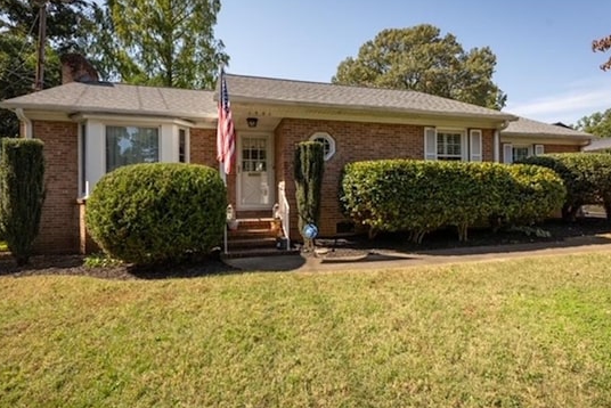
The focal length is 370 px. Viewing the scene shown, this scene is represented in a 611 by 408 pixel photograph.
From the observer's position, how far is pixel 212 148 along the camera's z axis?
1051cm

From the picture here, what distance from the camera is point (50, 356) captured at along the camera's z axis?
12.1 ft

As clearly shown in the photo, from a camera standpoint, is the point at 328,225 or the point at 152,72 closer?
the point at 328,225

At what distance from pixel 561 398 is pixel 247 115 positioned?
8.71 meters

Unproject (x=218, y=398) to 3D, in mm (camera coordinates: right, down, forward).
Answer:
(-752, 1676, 3111)

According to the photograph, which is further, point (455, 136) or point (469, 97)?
point (469, 97)

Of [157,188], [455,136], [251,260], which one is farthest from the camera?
[455,136]

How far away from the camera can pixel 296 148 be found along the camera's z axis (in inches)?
337

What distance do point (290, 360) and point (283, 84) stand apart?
1031 cm

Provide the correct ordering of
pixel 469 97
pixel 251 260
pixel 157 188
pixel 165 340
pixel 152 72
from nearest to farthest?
pixel 165 340
pixel 157 188
pixel 251 260
pixel 152 72
pixel 469 97

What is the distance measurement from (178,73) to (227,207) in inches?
741

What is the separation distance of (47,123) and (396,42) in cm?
3275

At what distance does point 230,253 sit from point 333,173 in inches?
145

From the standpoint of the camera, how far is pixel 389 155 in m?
10.6

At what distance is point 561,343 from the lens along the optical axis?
381 cm

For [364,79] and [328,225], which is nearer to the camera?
[328,225]

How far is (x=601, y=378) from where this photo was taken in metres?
3.30

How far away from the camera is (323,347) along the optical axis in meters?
3.82

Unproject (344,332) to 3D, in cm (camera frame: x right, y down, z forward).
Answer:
(44, 145, 411)

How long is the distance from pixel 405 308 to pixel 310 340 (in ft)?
4.71

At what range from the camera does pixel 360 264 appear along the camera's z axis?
7.12 m

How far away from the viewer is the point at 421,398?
3.10 metres

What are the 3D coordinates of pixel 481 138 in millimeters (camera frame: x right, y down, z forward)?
(5489, -2037, 11642)
